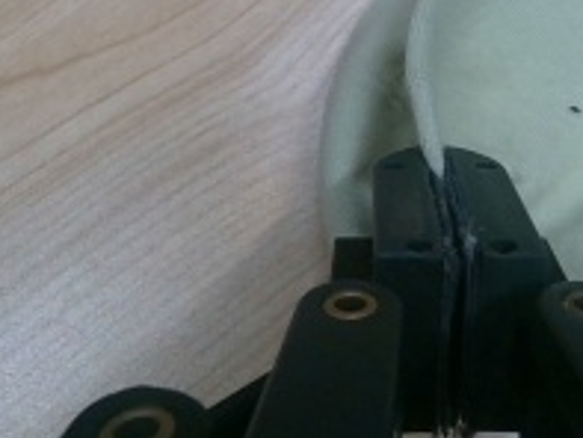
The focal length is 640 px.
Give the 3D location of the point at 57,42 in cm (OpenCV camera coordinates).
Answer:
(-4.8, -3.7, 13.8)

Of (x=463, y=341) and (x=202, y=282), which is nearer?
(x=463, y=341)

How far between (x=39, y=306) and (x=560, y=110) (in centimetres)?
9.9

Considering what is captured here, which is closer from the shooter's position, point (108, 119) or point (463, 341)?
point (463, 341)

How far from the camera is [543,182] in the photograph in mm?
102

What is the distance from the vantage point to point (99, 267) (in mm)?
122

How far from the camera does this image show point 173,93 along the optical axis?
0.13 metres

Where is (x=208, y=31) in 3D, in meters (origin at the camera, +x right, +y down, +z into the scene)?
(-0.017, -0.040, 0.137)

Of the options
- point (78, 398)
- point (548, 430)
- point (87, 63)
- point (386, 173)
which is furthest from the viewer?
point (87, 63)

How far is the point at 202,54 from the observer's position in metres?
0.14

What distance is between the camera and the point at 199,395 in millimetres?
114

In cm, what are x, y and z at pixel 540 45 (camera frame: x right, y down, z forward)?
(4.6, -3.2, 11.3)

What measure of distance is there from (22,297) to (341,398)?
8.1cm

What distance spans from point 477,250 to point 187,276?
0.06 meters

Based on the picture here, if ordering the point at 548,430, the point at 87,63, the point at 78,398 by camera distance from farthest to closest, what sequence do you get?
the point at 87,63 > the point at 78,398 > the point at 548,430

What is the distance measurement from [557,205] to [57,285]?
8.9 centimetres

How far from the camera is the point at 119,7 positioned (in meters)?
0.14

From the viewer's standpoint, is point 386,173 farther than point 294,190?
No

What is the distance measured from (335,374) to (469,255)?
25mm

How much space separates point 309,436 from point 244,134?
0.08m

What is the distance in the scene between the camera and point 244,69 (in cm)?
13.3

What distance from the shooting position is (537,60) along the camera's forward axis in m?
0.11

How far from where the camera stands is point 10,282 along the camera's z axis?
122mm
